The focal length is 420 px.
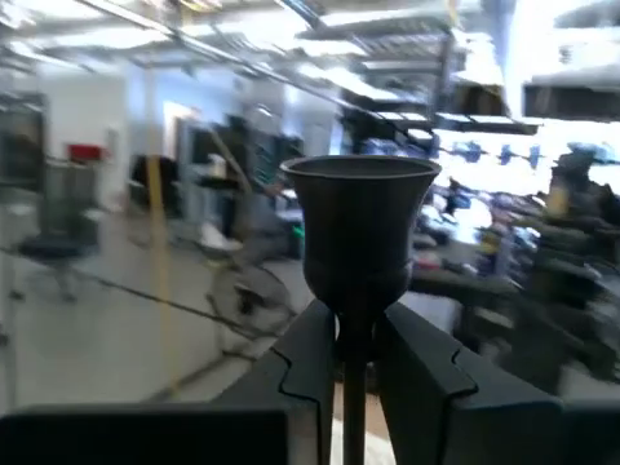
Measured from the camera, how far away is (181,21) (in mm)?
4393

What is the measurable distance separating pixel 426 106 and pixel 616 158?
6.641ft

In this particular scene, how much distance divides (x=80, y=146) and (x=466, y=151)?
4258 mm

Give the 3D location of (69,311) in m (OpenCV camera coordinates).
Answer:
(-1.806, 0.596, 3.100)

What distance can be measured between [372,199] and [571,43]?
5.109 meters

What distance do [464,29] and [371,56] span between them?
1.162 m

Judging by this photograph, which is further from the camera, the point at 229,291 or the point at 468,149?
the point at 468,149

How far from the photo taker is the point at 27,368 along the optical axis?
2.284 metres

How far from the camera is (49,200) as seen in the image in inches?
142.61

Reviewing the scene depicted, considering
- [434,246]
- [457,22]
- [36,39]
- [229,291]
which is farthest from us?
[36,39]

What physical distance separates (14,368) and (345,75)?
4.298 metres

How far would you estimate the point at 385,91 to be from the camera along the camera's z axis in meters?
4.931

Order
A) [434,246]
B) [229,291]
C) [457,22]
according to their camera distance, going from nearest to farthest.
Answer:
[434,246]
[229,291]
[457,22]

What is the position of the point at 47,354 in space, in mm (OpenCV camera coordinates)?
(-1562, 726, 2449)

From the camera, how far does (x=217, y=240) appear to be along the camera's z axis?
4986 millimetres

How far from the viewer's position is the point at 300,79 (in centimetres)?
507.8

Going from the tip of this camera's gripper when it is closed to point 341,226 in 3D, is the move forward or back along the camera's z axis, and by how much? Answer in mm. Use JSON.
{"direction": "back", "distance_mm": 24}

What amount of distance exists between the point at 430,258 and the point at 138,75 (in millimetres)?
4576

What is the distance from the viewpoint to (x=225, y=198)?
4910mm

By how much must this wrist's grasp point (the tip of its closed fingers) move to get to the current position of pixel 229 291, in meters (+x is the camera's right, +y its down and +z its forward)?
(-0.533, 0.361, 2.600)

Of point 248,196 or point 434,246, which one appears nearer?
point 434,246

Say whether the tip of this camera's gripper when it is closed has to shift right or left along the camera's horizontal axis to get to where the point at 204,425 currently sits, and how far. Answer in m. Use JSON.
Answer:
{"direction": "left", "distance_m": 0.019}

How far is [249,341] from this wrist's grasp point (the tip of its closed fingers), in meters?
2.920

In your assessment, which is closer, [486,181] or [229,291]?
[229,291]

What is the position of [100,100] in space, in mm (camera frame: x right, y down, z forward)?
(-2328, -1468, 4612)

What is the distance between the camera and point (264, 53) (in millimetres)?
5008

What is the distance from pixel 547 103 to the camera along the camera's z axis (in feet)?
14.439
